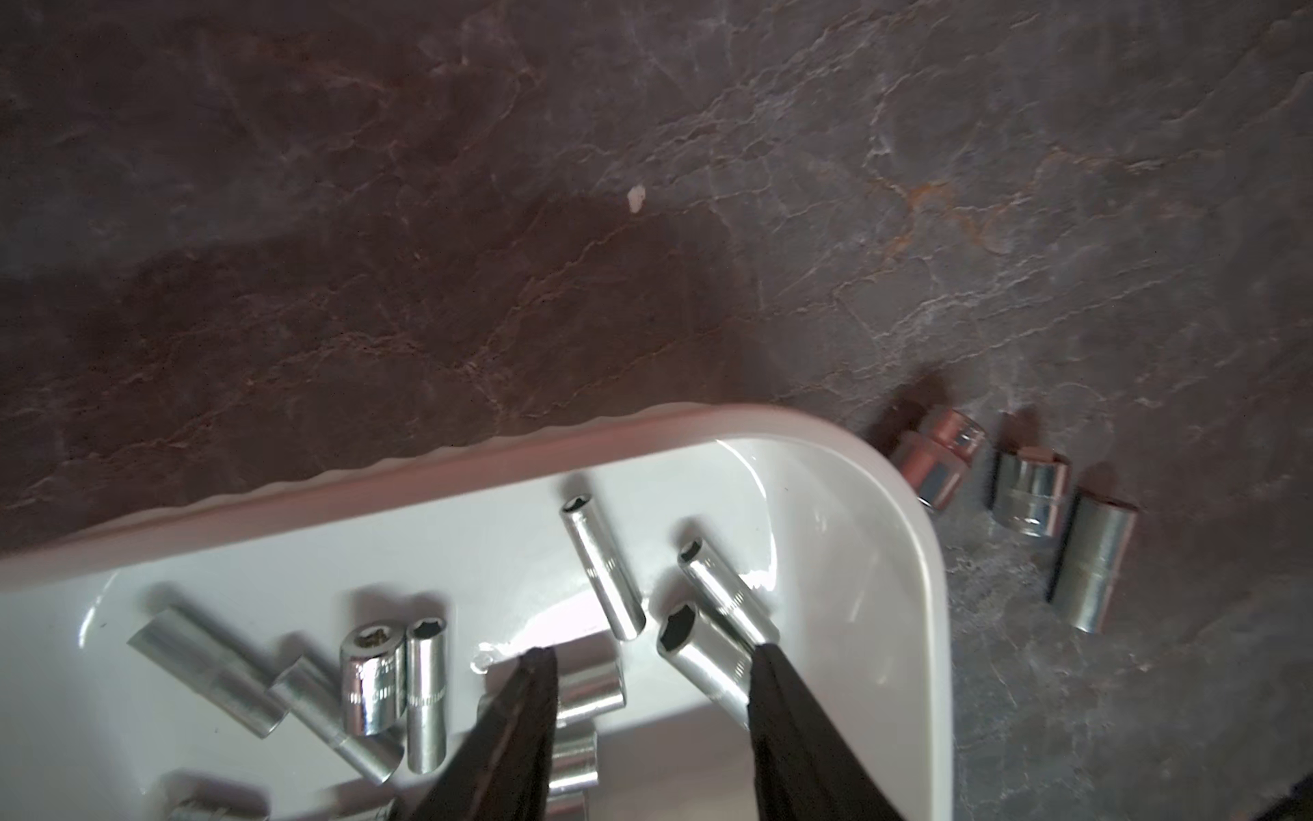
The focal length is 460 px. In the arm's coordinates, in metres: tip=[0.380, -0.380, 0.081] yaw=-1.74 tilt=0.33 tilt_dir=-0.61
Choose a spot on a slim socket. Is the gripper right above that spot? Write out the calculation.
Slim socket: pixel (212, 665)
Going straight down, the gripper lands at: (625, 533)
Error right in the image ≈ -0.125 m
Error up in the image ≈ -0.028 m
Image right, in the arm's axes = (cos(yaw), sin(yaw)) = (cos(-1.74), sin(-1.74)) = (-0.168, -0.986)
Image up, in the arm's axes = (-sin(yaw), cos(yaw)) = (0.986, -0.168)
Move = error right * image right + error up * image up = -0.125 * (-0.168, -0.986) + (-0.028) * (0.986, -0.168) = (-0.007, 0.128) m
New position = tip + move = (0.380, -0.380) + (-0.007, 0.128) = (0.373, -0.252) m
Length of the move = sqrt((-0.007)^2 + 0.128^2) = 0.128 m
Lined up (within 0.02 m)? 0.128 >= 0.02, so no
